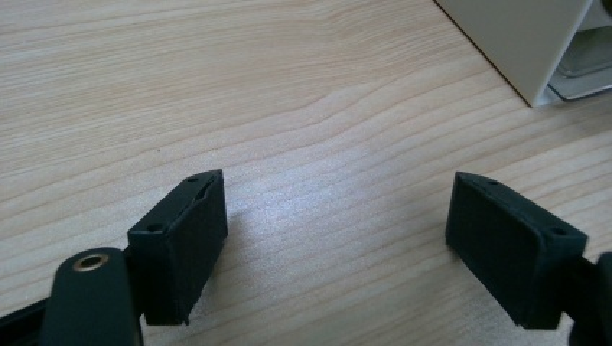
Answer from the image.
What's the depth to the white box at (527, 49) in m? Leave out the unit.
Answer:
0.123
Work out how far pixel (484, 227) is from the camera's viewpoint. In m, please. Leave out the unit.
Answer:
0.075
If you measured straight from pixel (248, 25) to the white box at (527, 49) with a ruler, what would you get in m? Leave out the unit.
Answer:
0.123
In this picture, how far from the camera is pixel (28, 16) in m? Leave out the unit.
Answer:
0.158
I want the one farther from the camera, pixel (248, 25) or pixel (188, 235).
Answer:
pixel (248, 25)
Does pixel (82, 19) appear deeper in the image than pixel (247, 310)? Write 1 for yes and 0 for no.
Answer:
1
